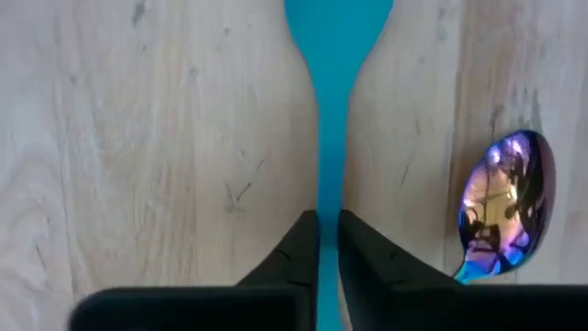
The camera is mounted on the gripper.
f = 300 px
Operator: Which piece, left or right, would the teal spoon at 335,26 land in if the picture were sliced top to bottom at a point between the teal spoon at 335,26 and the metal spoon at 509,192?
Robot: Left
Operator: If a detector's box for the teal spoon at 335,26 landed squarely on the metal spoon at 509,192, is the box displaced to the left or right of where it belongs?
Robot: Right
